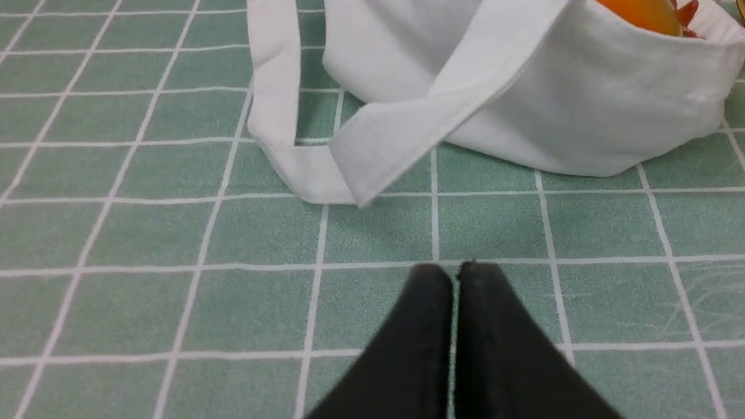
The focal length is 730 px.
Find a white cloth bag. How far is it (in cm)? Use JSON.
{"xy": [489, 62], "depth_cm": 23.4}
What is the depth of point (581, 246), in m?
0.299
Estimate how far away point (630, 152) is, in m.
0.311
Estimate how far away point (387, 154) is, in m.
0.231
